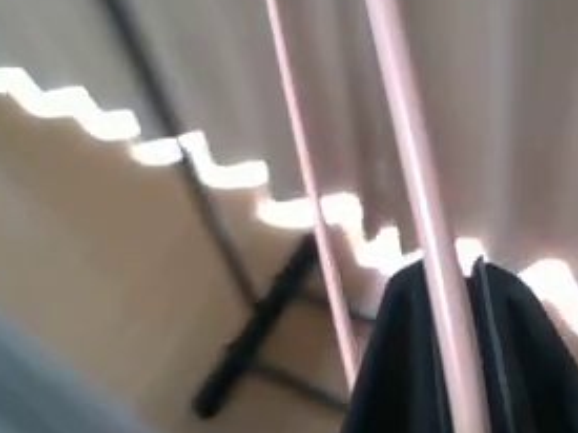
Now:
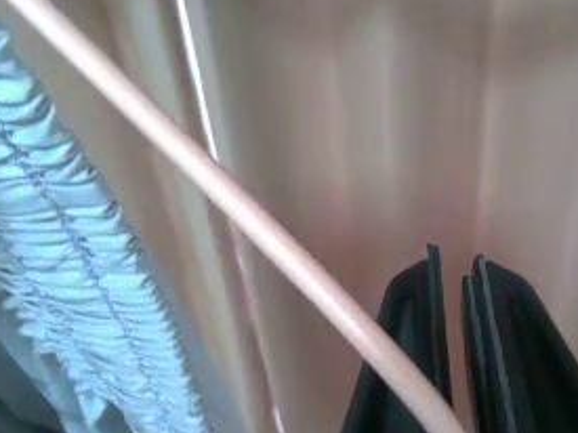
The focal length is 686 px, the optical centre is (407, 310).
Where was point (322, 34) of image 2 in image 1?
out of view
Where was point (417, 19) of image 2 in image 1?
out of view
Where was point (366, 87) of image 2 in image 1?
out of view
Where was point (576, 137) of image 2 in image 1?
out of view
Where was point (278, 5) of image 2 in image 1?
out of view
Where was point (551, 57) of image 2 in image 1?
out of view
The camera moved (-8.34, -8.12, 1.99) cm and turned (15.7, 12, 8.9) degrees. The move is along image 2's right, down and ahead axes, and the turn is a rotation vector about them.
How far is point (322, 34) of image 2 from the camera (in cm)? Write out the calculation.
Match in image 1: out of view, so can't triangulate
Depth ≈ 59.0 cm
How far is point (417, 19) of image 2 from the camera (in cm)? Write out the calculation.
Match in image 1: out of view, so can't triangulate
Depth ≈ 57.3 cm
